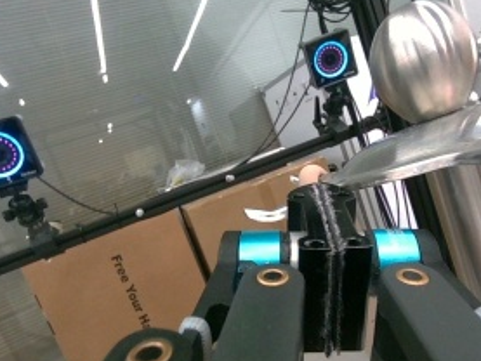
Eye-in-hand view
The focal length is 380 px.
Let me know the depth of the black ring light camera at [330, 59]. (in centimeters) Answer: Around 104.6 cm
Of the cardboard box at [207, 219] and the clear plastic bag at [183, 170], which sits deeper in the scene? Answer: The clear plastic bag
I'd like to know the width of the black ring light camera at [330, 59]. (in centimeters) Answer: Around 11.9 cm
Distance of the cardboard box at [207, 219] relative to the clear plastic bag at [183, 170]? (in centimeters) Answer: Around 42.2 cm
